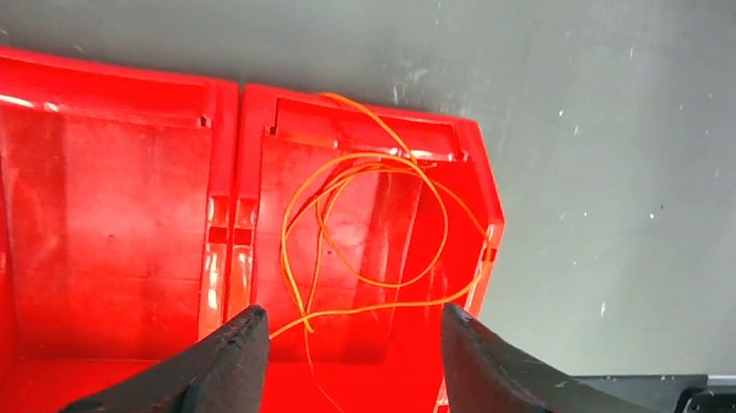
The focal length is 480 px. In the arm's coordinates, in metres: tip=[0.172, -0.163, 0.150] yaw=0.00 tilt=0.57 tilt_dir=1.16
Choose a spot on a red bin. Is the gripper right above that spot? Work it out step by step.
Red bin: at (334, 123)
Going straight down, the gripper lands at: (297, 208)
Gap right in the picture: about 0.014 m
Gap up in the picture: about 0.050 m
Picture right, in the arm's axes = (cos(yaw), sin(yaw)) = (cos(0.00), sin(0.00)) = (1.000, 0.000)
Picture up, in the arm's axes = (-sin(yaw), cos(yaw)) = (0.000, 1.000)
Move = gap right * picture right + gap up * picture up = 0.014 * (1.000, 0.000) + 0.050 * (0.000, 1.000) = (0.014, 0.050) m
Target = tip + move = (0.172, -0.163) + (0.014, 0.050) = (0.186, -0.113) m
Distance to move = sqrt(0.014^2 + 0.050^2) = 0.052 m
Lined up (within 0.02 m)? 0.052 >= 0.02, so no
